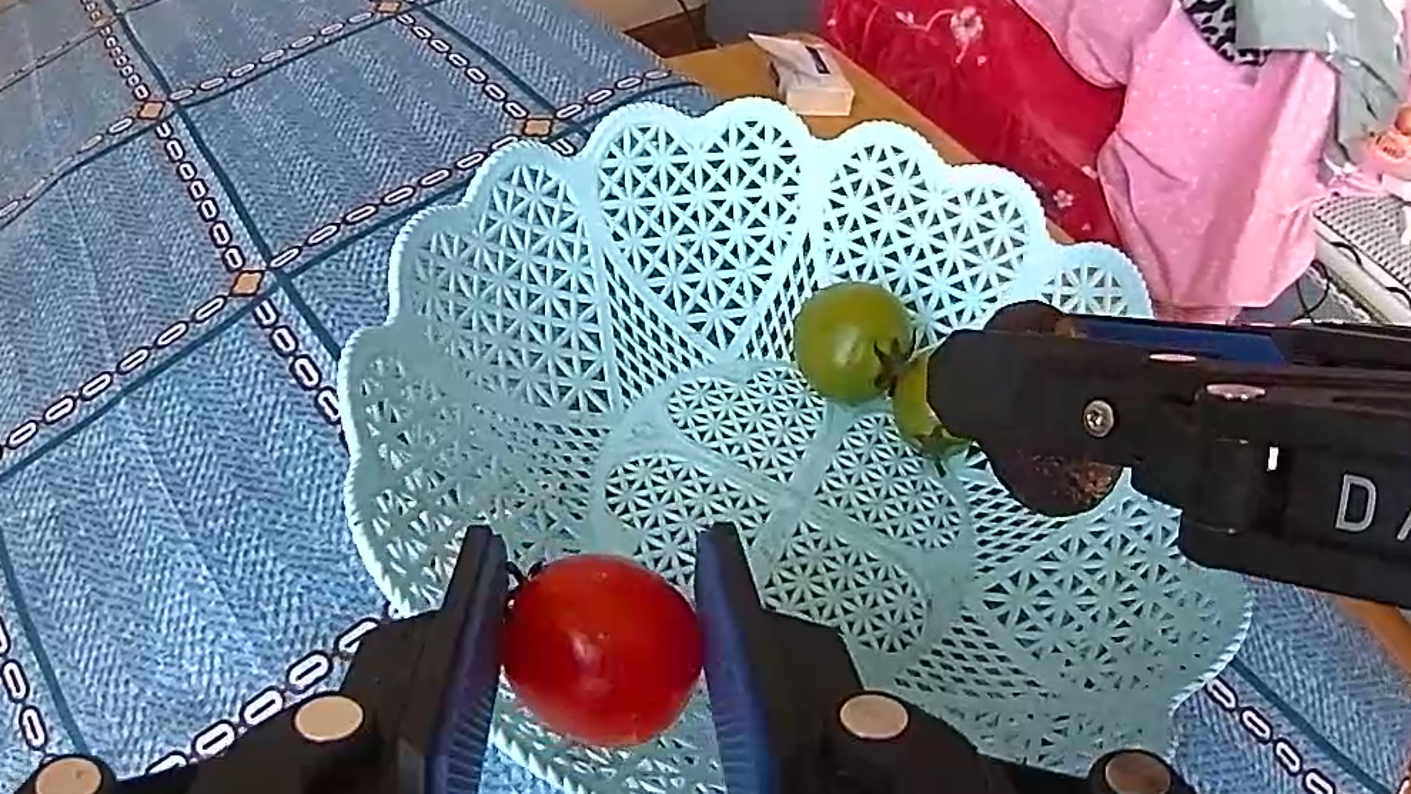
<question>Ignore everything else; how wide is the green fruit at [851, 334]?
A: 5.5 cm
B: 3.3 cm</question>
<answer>B</answer>
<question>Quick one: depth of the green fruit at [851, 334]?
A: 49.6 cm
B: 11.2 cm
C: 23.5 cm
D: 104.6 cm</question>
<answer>C</answer>
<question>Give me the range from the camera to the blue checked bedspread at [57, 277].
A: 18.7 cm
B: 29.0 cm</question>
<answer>B</answer>
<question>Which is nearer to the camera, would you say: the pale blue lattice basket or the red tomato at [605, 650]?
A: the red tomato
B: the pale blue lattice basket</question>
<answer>A</answer>
